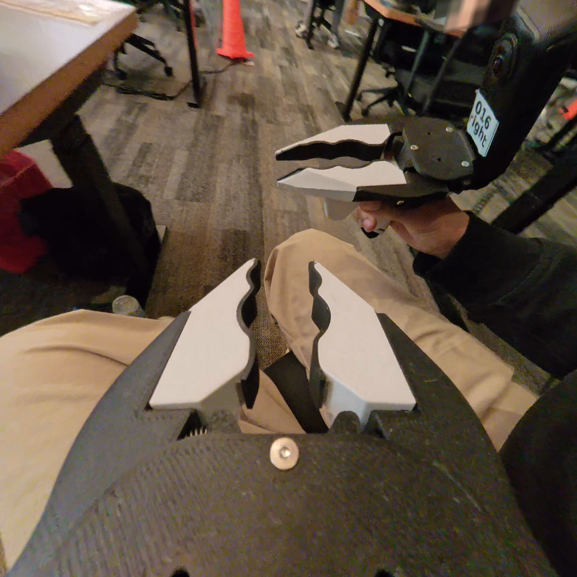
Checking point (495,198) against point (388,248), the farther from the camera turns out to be point (495,198).
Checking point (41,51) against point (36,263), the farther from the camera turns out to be point (36,263).
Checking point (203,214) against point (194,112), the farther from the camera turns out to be point (194,112).
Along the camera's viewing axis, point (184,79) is 2.02 meters out.
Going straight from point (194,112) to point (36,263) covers 1.47 meters.
